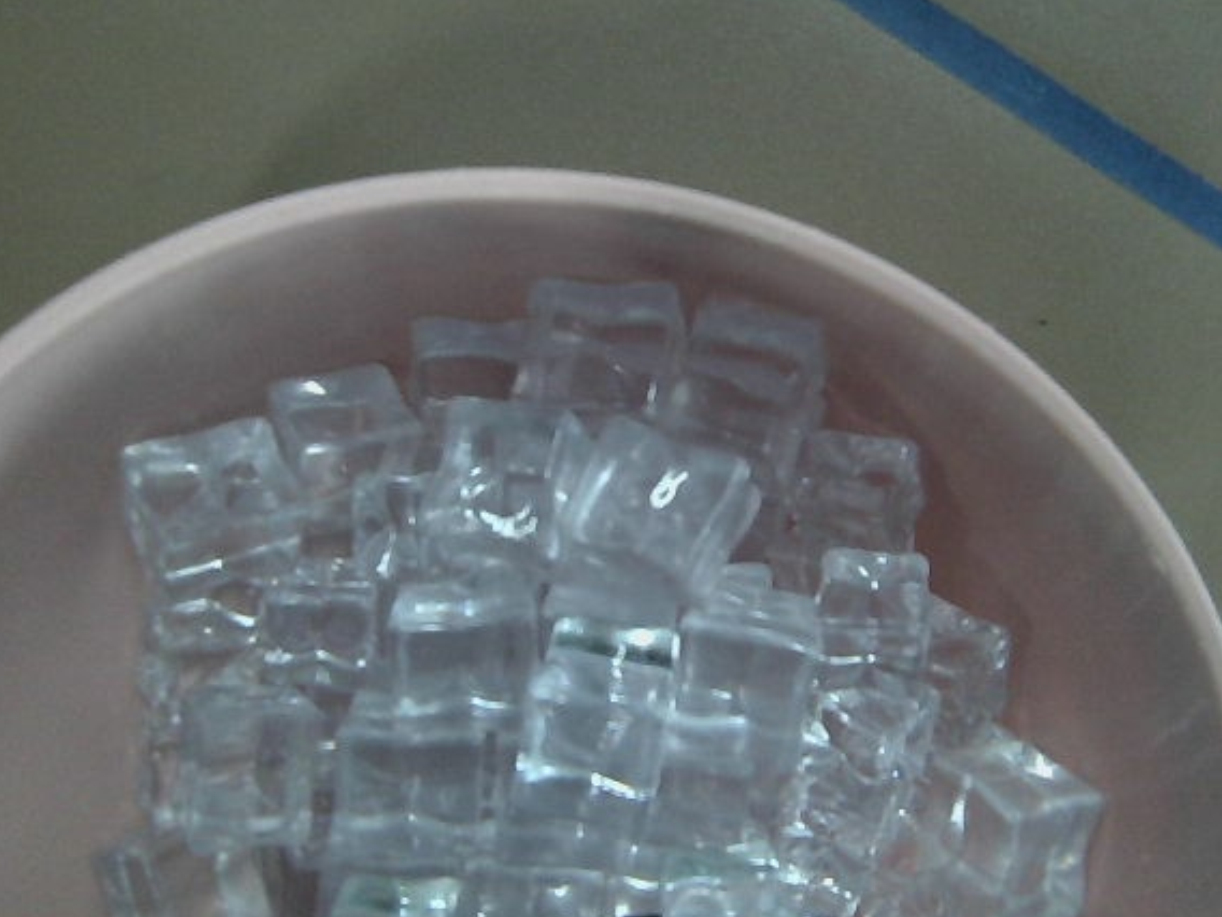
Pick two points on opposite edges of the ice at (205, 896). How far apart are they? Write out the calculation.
Physical size ≈ 2.8 cm
Edges: (106, 896), (265, 896)
Apparent size = 265 - 106 = 159 px
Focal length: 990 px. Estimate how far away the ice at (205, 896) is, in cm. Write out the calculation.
Distance from the camera = focal length × physical size / apparent size = 990 × 2.8 / 159 = 17.4 cm
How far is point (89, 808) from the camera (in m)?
0.18
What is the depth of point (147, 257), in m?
0.12
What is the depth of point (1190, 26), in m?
0.21
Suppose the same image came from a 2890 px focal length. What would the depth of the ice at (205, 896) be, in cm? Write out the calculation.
Distance from the camera = focal length × physical size / apparent size = 2890 × 2.8 / 159 = 50.9 cm
